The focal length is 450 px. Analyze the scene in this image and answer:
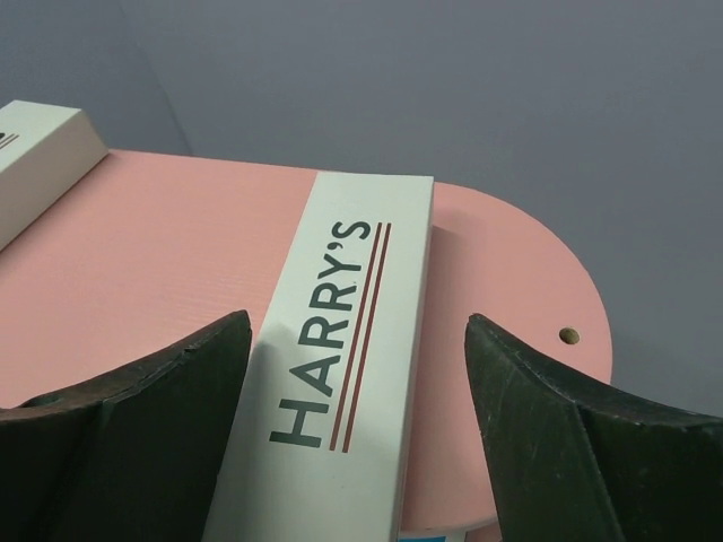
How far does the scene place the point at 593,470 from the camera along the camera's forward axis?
6.2 cm

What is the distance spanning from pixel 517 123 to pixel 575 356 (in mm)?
243

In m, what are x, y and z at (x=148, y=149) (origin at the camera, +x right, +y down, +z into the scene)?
(-0.320, -0.172, 0.638)

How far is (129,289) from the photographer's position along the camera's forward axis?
219 mm

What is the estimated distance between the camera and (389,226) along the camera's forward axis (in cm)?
18.4

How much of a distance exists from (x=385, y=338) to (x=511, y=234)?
109mm

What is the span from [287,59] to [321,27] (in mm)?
65

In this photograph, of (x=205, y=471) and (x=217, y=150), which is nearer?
(x=205, y=471)

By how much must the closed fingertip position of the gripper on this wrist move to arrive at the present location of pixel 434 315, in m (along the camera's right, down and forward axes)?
(0.034, 0.002, 0.047)

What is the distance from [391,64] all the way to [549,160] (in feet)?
0.527

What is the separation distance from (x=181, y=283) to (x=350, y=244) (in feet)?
0.313

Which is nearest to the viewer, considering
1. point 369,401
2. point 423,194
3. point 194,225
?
point 369,401

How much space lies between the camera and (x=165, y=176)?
10.90 inches

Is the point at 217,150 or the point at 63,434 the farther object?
the point at 217,150

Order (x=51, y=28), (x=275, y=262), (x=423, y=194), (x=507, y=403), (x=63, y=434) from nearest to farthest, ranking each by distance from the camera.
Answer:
1. (x=63, y=434)
2. (x=507, y=403)
3. (x=423, y=194)
4. (x=275, y=262)
5. (x=51, y=28)

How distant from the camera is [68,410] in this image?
0.066 metres

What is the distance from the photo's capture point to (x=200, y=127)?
0.641m

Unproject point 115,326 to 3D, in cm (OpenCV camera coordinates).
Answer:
(-11.8, 2.7, 20.4)

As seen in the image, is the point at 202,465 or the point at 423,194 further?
the point at 423,194

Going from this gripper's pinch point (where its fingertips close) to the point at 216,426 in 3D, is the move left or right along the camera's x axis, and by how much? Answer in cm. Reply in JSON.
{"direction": "left", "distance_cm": 3.6}

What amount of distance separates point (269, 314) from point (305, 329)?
15 millimetres

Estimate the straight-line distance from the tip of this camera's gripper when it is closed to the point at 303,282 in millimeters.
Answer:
30

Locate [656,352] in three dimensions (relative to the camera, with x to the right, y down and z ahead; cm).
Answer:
(30.0, 8.8, 45.9)

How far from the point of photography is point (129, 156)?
0.964 ft

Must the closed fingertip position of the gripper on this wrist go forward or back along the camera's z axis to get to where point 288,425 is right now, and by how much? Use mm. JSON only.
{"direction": "back", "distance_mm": 21}

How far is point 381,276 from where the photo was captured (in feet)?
0.549

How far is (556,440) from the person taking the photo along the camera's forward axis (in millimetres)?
74
